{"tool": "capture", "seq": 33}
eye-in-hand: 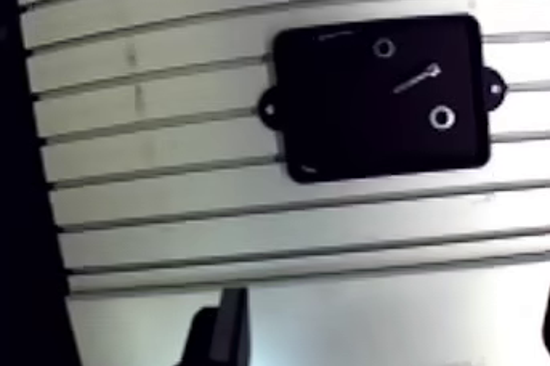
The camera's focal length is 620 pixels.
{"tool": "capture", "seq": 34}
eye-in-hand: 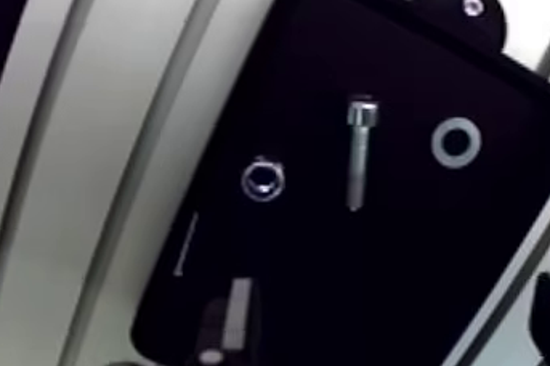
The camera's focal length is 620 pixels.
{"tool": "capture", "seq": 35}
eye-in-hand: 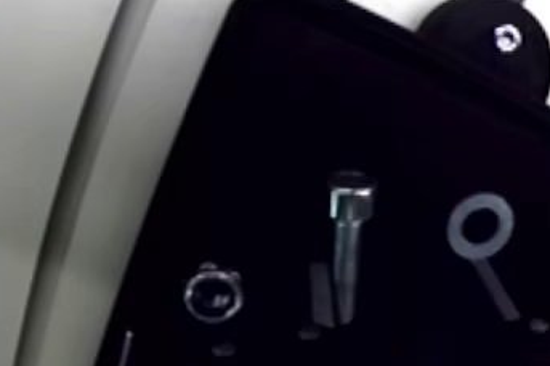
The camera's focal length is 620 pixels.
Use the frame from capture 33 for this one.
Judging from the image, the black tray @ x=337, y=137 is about 24.6cm long.
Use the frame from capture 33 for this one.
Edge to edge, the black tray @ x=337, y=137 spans 14.9cm.
